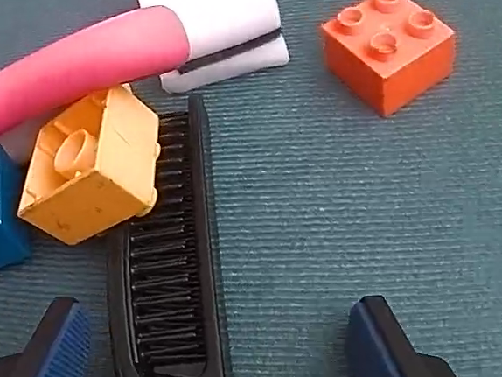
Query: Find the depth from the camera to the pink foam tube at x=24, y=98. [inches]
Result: 5.3 in, roughly.
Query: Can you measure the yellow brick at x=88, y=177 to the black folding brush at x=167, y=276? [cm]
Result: About 3.2 cm, straight-line.
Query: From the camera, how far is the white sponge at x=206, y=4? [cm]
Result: Estimated at 17.4 cm.
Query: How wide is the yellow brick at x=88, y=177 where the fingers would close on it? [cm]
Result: Just about 3.4 cm.
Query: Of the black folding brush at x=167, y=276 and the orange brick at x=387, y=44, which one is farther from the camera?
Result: Probably the orange brick.
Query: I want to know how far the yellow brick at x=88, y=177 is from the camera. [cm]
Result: Its depth is about 12.4 cm.
